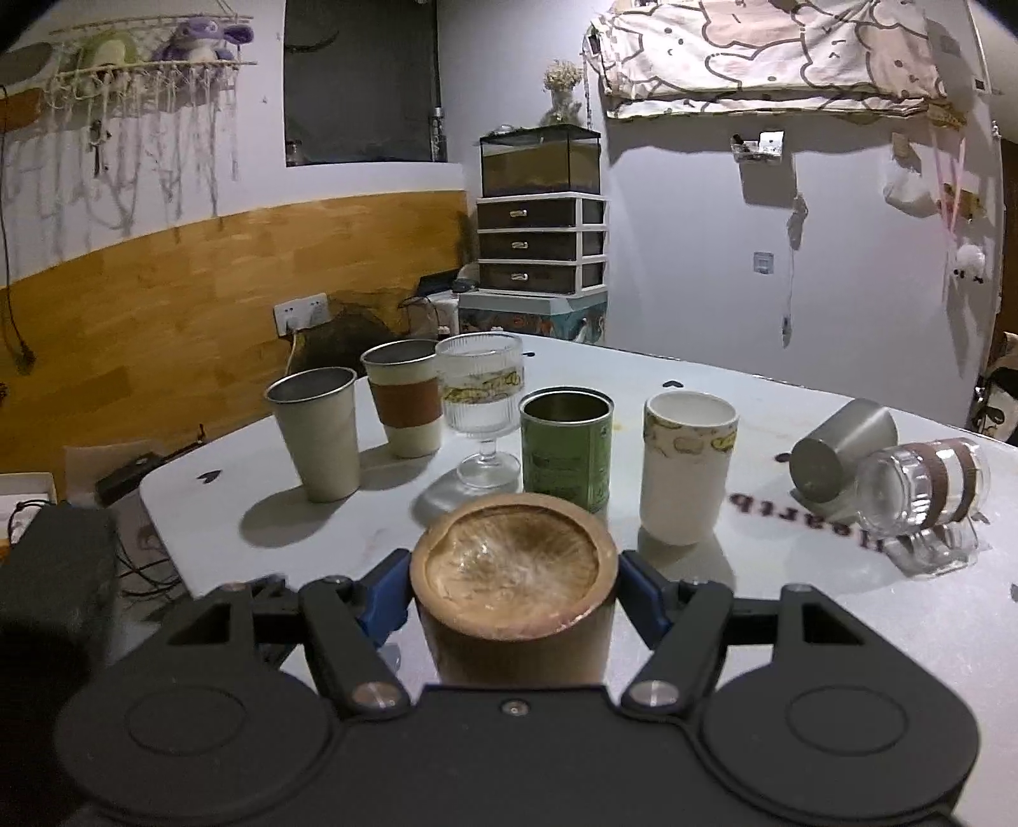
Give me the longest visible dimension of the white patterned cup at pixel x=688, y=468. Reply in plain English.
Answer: Lengthwise, the white patterned cup at pixel x=688, y=468 comes in at around 11.2 cm.
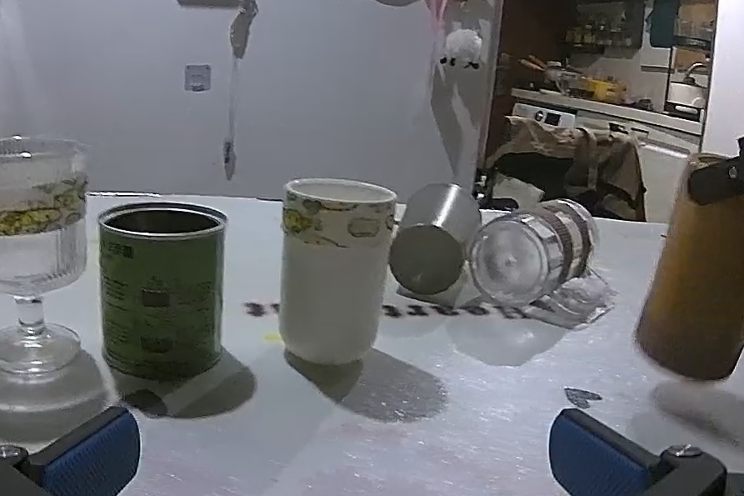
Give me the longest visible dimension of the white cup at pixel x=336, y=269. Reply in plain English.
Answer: Lengthwise, the white cup at pixel x=336, y=269 comes in at around 11.1 cm.
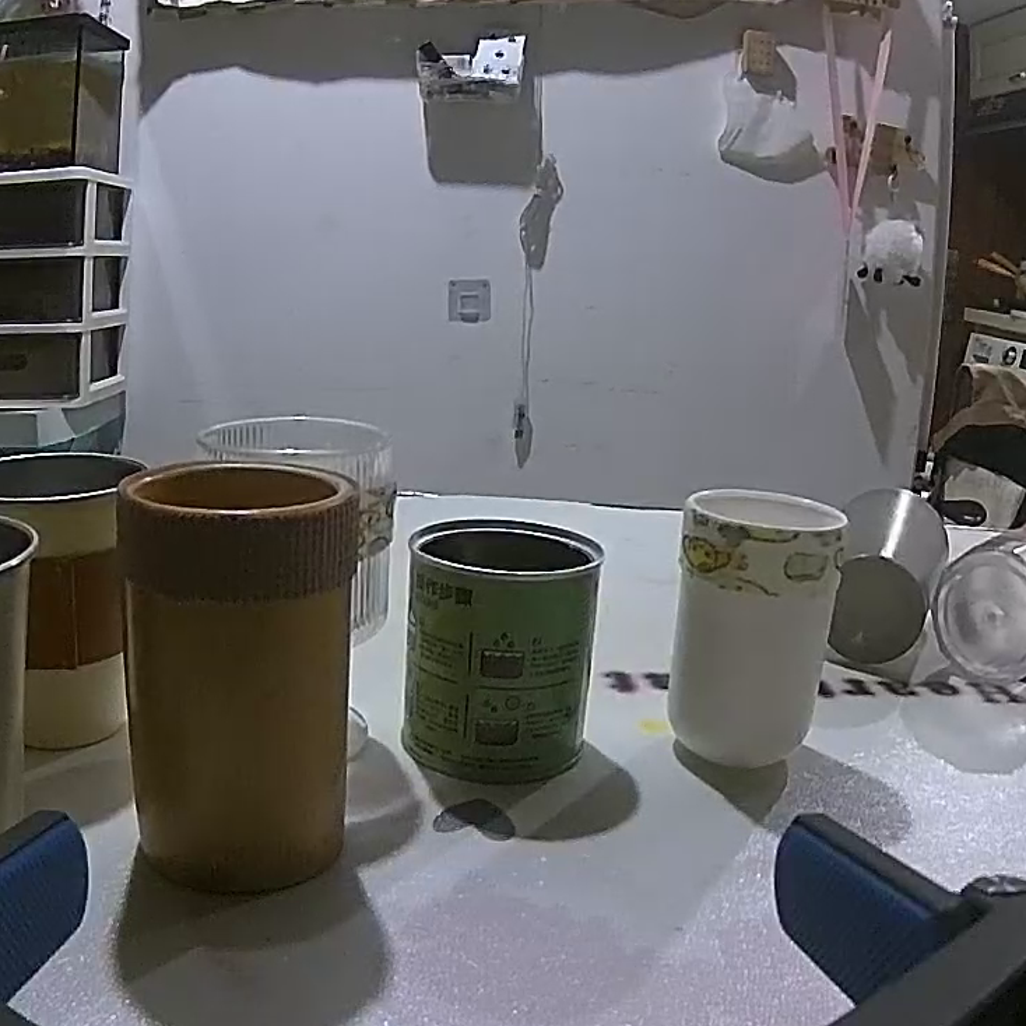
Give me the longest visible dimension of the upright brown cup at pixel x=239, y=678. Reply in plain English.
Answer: Lengthwise, the upright brown cup at pixel x=239, y=678 comes in at around 13.6 cm.
